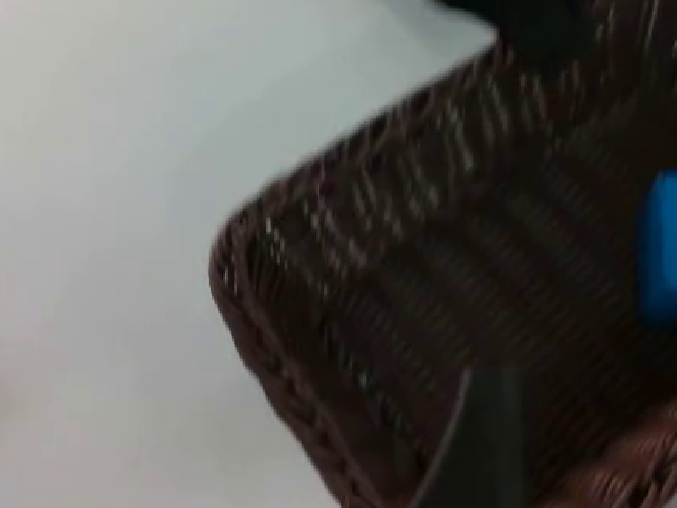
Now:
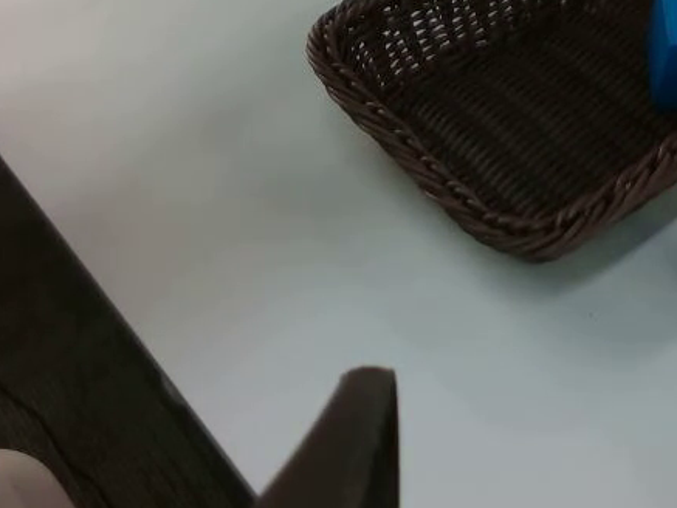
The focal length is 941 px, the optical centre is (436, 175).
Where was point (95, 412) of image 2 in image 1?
hidden
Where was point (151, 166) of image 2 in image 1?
[23, 364]
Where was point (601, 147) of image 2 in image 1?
[574, 374]
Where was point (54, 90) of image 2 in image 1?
out of view
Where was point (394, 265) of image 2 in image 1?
out of view
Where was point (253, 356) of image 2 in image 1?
out of view
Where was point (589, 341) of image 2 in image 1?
out of view
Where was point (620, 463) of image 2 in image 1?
out of view
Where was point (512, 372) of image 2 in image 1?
out of view
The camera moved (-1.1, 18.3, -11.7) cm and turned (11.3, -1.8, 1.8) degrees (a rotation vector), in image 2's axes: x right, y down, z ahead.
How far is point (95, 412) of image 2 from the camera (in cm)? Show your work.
Same point in image 1: hidden, so can't triangulate
Estimated depth ≈ 127.3 cm
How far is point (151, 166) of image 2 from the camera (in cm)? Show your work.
Same point in image 1: (23, 364)
Lens distortion: small
Corrected for the turn = (23, 364) rotated by (-11.3, 1.8, -1.8) degrees = (43, 577)
Shift in y = 577 - 166 = 411 px
Pixels from centre = 577 - 175 = 402 px
Depth = (focal length × move down - pixels from centre × move ahead) / shift = (941 × 18.3 - 402 × (-11.7)) / 411 = (17220.3 - (-4703.4)) / 411 = 21923.7 / 411 = 53.3 cm
